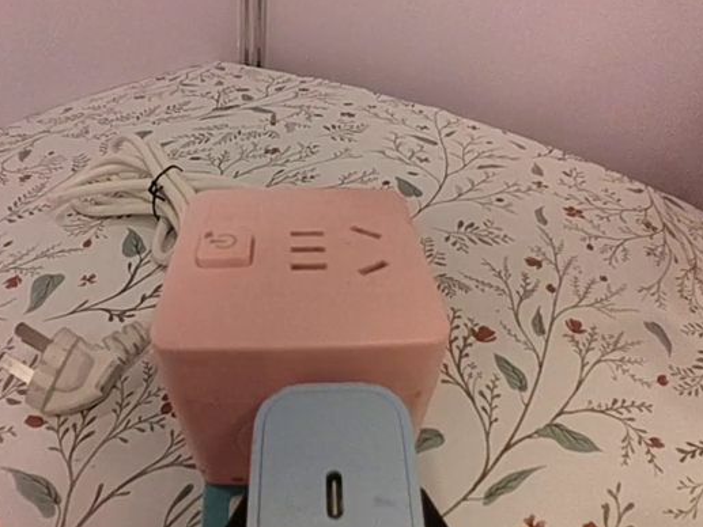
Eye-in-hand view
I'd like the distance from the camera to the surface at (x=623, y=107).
44.3 cm.
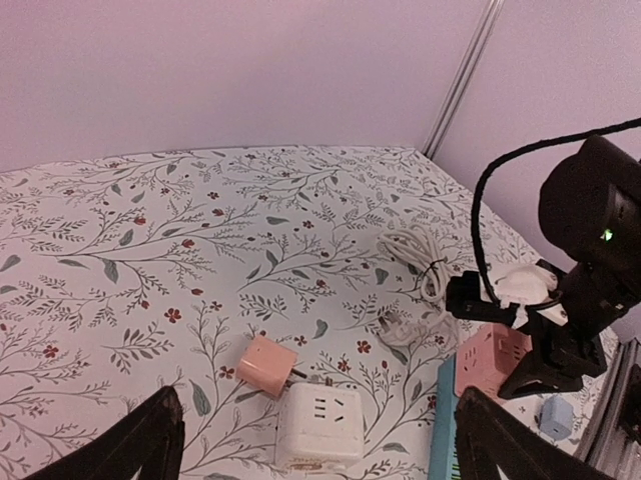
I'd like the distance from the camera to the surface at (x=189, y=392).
25.6 cm.
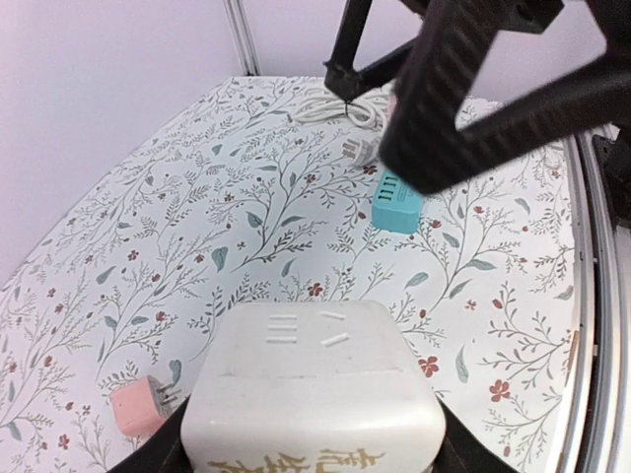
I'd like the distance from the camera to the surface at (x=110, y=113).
50.2 cm.
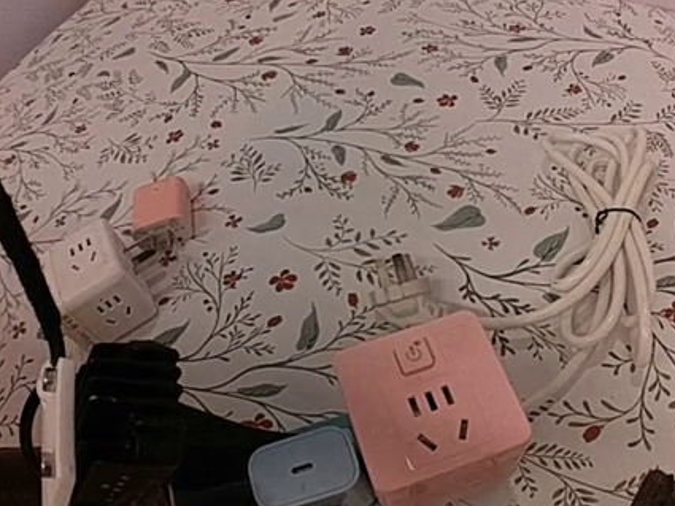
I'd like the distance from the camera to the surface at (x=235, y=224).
38.0 cm.
